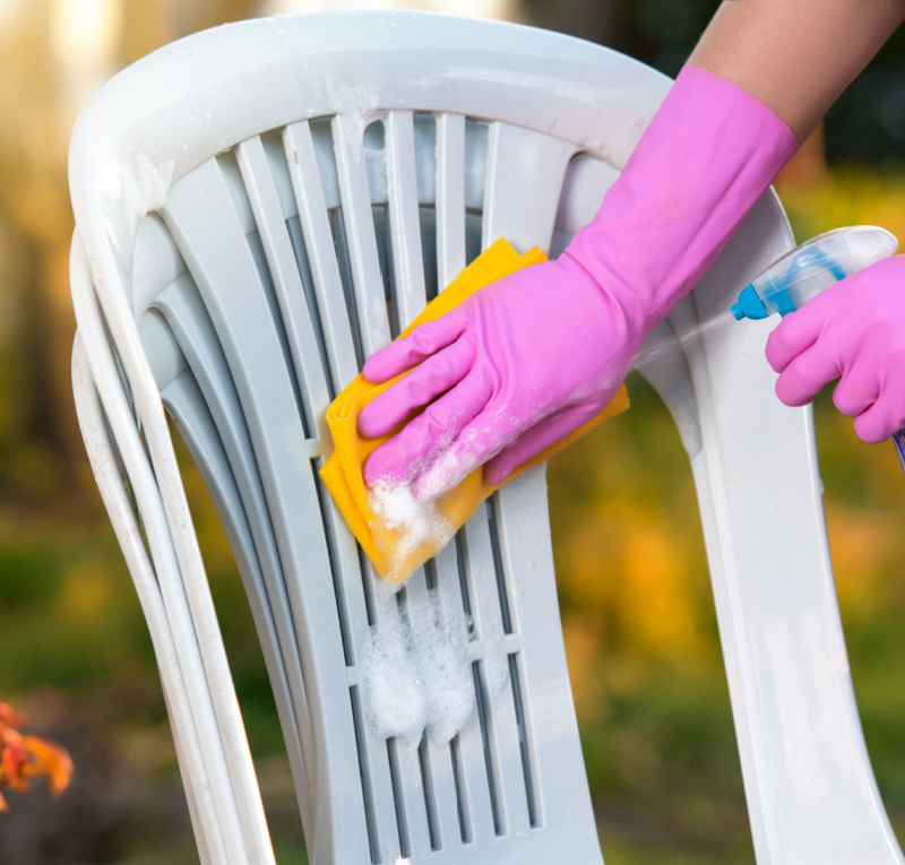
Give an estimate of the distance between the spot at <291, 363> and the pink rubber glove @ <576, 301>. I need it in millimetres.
Somewhere around 149 mm.

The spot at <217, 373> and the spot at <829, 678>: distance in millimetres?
My estimate is 363 mm.

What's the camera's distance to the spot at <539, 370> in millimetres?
Depth: 691 mm.

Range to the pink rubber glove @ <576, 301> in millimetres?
It's about 698 mm away.

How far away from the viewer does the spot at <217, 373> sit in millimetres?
About 665 mm.

